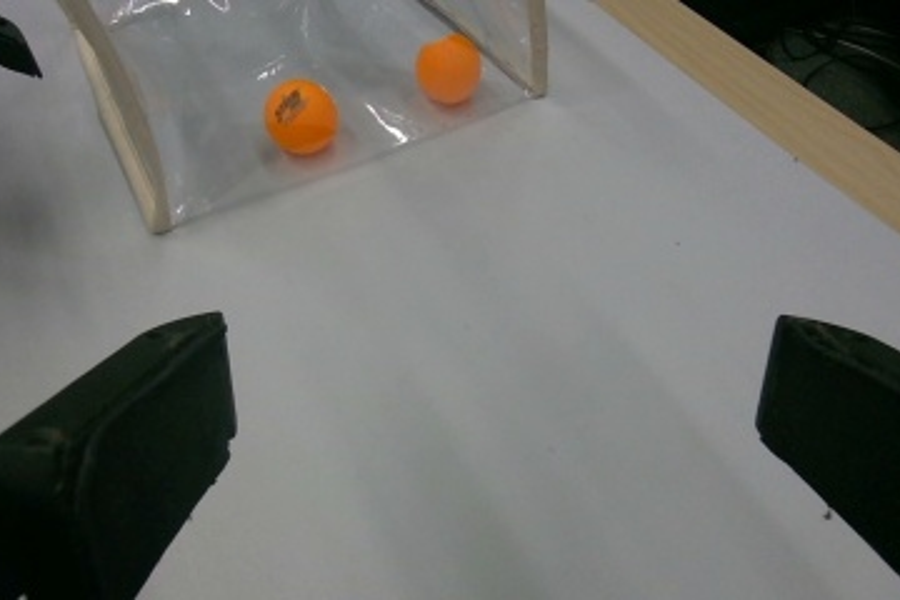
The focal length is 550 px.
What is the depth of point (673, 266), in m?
0.28
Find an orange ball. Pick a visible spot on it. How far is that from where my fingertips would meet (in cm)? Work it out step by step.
Where the fingertips would meet: pixel (491, 331), depth ~ 11.2 cm
Orange ball: pixel (301, 106), depth ~ 28.5 cm
Ahead = object depth - fingertip depth = 28.5 - 11.2 = 17.3 cm
Right of the fingertips ~ -8.6 cm
Down from the fingertips ~ -10.8 cm
Total distance = sqrt(ahead**2 + right**2 + down**2) = sqrt(17.3**2 + (-8.6)**2 + (-10.8)**2) = 22.1 cm
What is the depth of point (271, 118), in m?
0.29
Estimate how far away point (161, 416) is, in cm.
6.7
